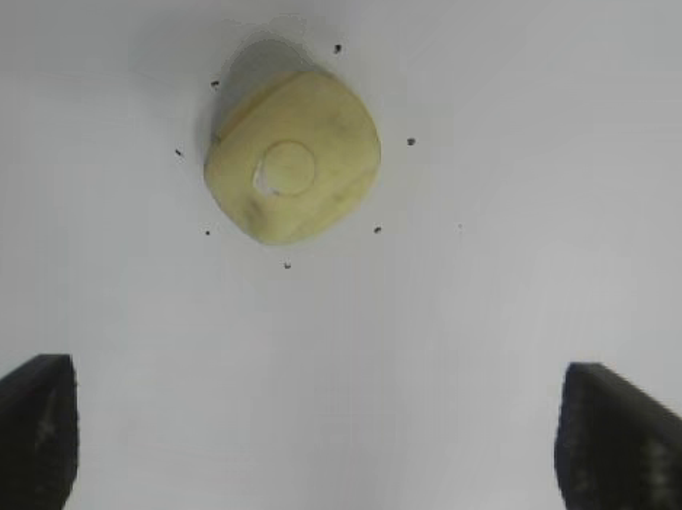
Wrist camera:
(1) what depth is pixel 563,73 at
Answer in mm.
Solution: Its depth is about 263 mm.
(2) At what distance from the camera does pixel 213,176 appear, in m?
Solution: Pixel 213,176 sits about 0.245 m away.
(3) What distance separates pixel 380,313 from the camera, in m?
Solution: 0.284 m or so.
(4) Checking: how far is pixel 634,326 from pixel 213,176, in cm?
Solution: Somewhere around 16.4 cm.
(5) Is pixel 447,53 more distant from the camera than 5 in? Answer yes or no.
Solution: yes
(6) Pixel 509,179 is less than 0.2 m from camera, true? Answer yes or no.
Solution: no
